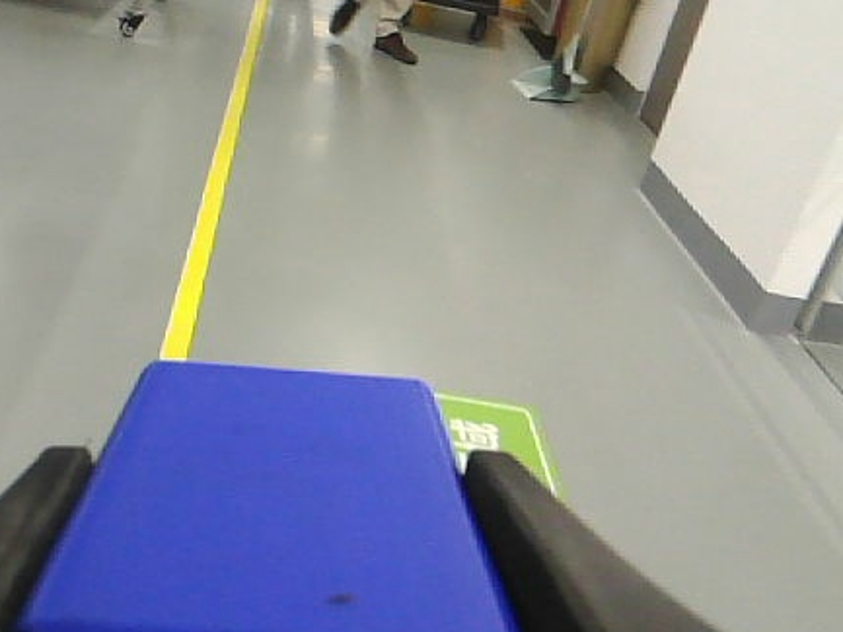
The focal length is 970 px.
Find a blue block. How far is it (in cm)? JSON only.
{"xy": [267, 601], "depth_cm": 8.8}
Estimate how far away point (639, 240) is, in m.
2.994
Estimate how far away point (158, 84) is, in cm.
347.5
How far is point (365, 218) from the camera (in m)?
2.771
